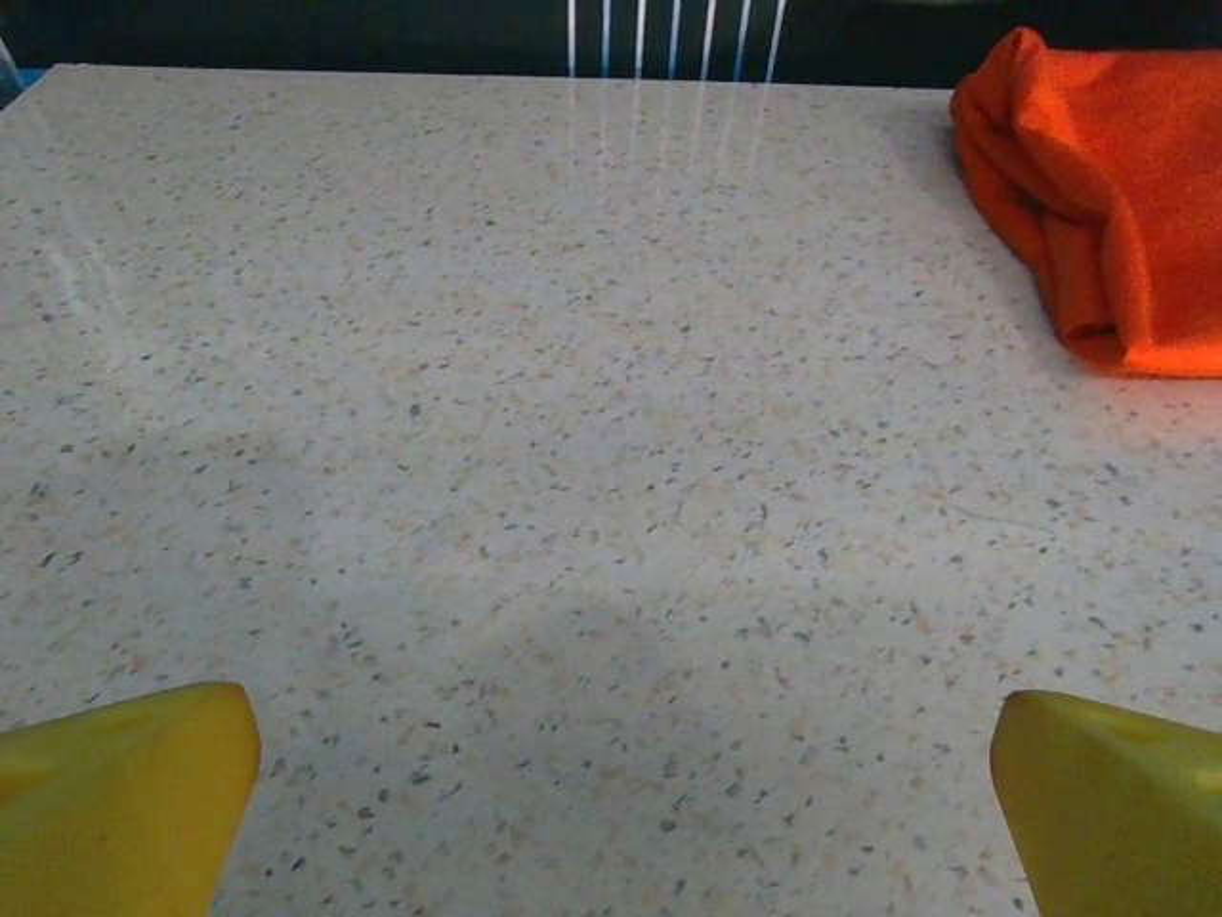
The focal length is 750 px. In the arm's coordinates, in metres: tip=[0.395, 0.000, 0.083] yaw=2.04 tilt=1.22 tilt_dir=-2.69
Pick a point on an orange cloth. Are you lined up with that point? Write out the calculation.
Orange cloth: at (1089, 148)
Spot straight below the gripper: (601, 877)
Error right in the picture ≈ 0.188 m
Error up in the picture ≈ 0.256 m
Picture right, in the arm's axes = (cos(yaw), sin(yaw)) = (cos(2.04), sin(2.04)) = (-0.452, 0.892)
Picture up, in the arm's axes = (-sin(yaw), cos(yaw)) = (-0.892, -0.452)
Move = error right · picture right + error up · picture up = 0.188 · (-0.452, 0.892) + 0.256 · (-0.892, -0.452) = (-0.313, 0.052) m
Goal = tip + move = (0.395, 0.000) + (-0.313, 0.052) = (0.082, 0.052) m
Length of the move = √((-0.313)² + 0.052²) = 0.317 m
Lined up (within 0.02 m)? 0.317 ≥ 0.02, so no
